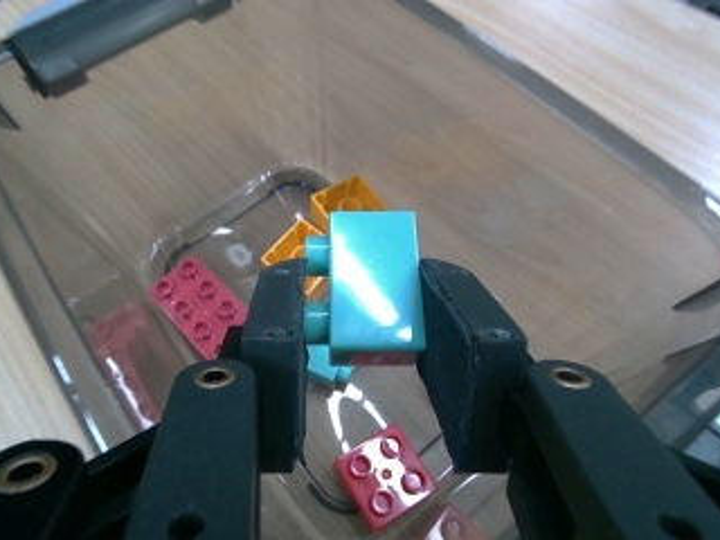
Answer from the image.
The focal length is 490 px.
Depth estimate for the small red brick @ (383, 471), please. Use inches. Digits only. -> 8.0
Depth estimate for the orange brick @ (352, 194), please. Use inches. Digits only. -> 10.6
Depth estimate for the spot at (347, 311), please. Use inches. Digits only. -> 4.0
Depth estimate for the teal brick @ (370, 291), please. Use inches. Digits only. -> 4.1
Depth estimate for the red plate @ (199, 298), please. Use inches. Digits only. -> 9.7
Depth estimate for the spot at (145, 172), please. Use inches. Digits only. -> 9.6
